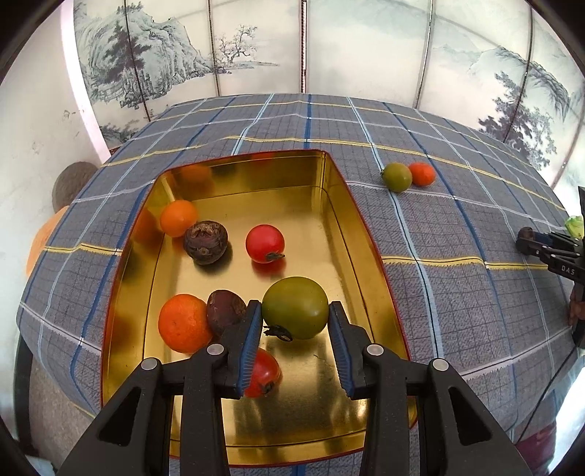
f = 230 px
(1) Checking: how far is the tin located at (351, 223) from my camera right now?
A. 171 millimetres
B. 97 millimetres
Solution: A
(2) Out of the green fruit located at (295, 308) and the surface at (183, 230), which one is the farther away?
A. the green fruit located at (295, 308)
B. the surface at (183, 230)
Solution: B
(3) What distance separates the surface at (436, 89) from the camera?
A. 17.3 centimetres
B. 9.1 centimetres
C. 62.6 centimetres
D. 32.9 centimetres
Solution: C
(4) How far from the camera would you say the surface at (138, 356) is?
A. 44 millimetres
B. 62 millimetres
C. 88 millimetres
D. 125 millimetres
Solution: D
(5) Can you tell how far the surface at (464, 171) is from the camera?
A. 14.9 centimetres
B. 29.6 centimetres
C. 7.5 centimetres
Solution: B
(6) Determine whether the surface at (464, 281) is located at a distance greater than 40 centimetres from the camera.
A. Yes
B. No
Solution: B
